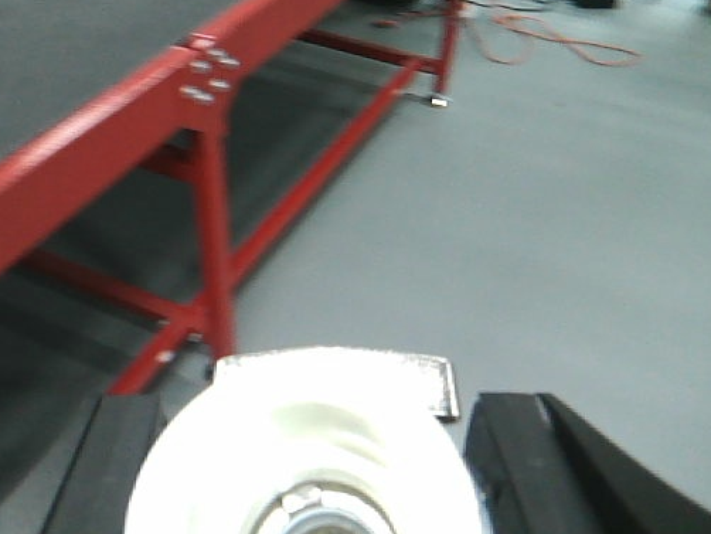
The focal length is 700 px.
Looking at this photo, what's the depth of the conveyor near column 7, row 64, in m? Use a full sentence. In camera coordinates, the conveyor near column 7, row 64 has a depth of 0.90 meters.
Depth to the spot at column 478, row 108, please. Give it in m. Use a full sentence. The spot at column 478, row 108 has a depth from the camera of 2.25 meters.
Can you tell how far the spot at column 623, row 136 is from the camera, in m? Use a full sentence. The distance between the camera and the spot at column 623, row 136 comes out to 2.17 meters.
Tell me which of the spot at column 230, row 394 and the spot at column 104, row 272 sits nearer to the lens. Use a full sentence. Weighing the spot at column 230, row 394 against the spot at column 104, row 272 for camera distance, the nearer is the spot at column 230, row 394.
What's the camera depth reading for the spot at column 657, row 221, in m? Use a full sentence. The depth at the spot at column 657, row 221 is 1.90 meters.
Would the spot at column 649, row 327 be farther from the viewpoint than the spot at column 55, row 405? Yes
